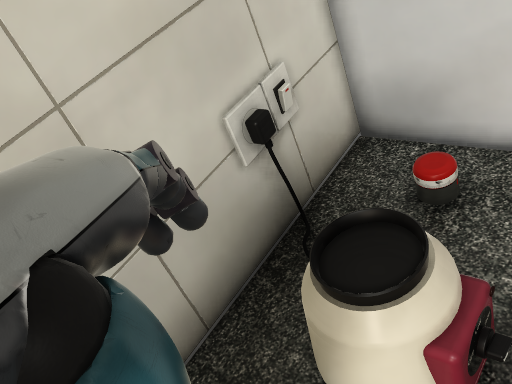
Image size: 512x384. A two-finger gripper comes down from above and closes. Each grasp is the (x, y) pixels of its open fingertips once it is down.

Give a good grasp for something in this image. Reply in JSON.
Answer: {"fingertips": [[407, 182], [466, 174]]}

